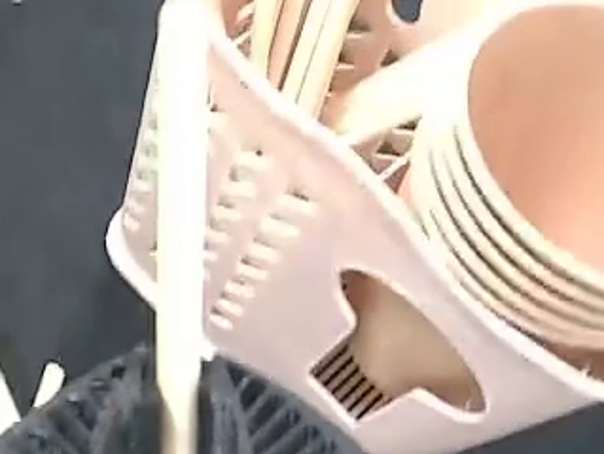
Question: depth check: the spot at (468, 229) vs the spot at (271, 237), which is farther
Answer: the spot at (271, 237)

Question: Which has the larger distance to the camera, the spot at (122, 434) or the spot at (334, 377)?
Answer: the spot at (334, 377)

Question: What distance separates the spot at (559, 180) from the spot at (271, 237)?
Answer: roughly 0.082 m

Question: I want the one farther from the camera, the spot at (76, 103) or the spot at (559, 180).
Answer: the spot at (76, 103)

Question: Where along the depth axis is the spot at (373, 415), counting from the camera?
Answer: roughly 0.261 m

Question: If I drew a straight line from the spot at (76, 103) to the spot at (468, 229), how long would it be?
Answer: roughly 0.197 m

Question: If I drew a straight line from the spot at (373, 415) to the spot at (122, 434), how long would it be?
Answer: roughly 0.162 m

